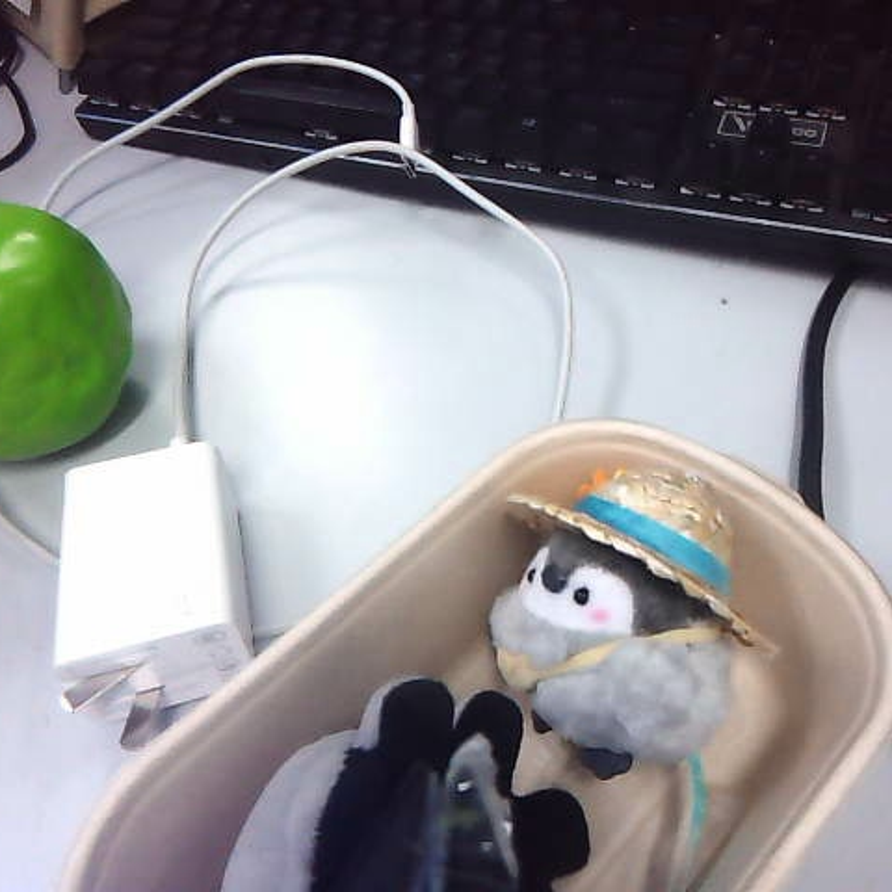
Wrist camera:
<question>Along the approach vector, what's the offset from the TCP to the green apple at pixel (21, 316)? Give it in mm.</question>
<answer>Approximately 165 mm.</answer>
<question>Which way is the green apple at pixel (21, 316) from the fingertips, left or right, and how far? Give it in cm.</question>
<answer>13.9 cm left.</answer>
